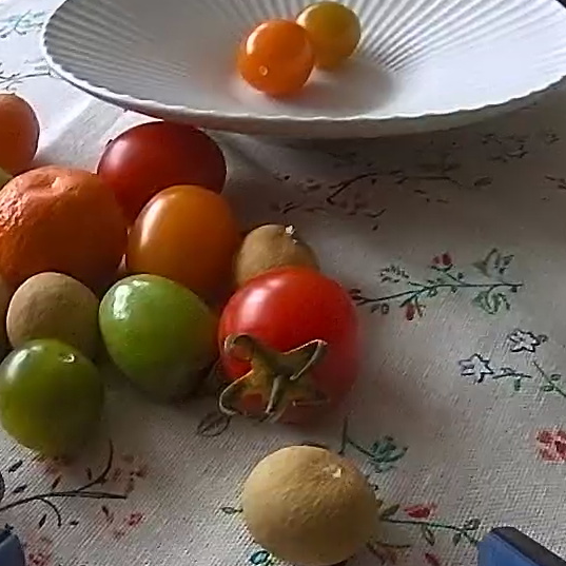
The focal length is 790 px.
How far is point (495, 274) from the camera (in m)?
0.22
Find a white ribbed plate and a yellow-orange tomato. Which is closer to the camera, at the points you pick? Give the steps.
White ribbed plate: at (465, 41), depth ≈ 29.6 cm
Yellow-orange tomato: at (183, 236), depth ≈ 20.6 cm
Compare the depths: 20.6 < 29.6
Closer: yellow-orange tomato
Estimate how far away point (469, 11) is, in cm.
30.7
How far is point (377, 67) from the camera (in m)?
0.31
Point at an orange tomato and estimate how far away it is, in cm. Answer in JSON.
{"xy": [277, 60], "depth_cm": 28.1}
